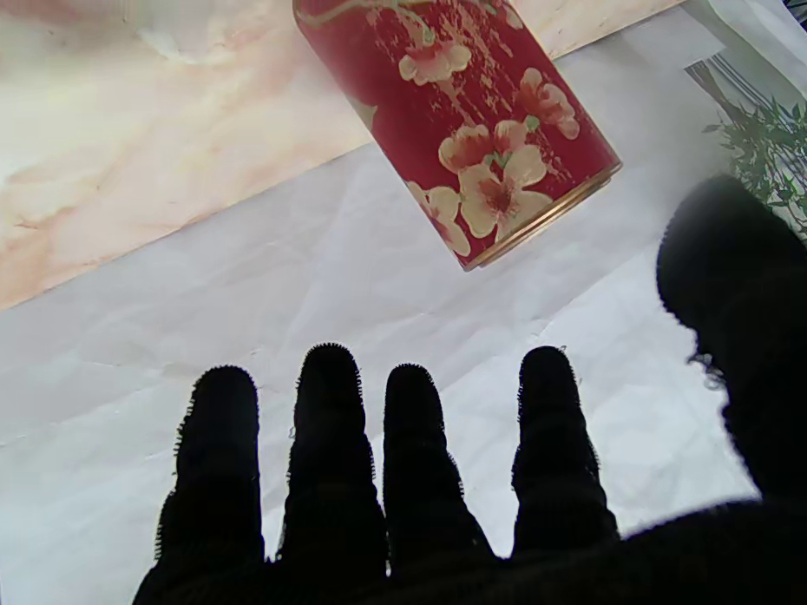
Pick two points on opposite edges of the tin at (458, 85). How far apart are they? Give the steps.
Physical size: about 8.6 cm
Opposite edges: (376, 142), (532, 35)
Apparent size = sqrt((532 - 376)^2 + (142 - 35)^2) = 189 px
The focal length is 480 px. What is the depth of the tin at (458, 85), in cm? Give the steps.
Depth = focal length * physical size / apparent size = 480 * 8.6 / 189 = 21.8 cm
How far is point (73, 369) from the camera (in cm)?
32.5
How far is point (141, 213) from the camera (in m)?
0.332
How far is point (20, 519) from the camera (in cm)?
29.1
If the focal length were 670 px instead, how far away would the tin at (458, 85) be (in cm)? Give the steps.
Depth = focal length * physical size / apparent size = 670 * 8.6 / 189 = 30.5 cm
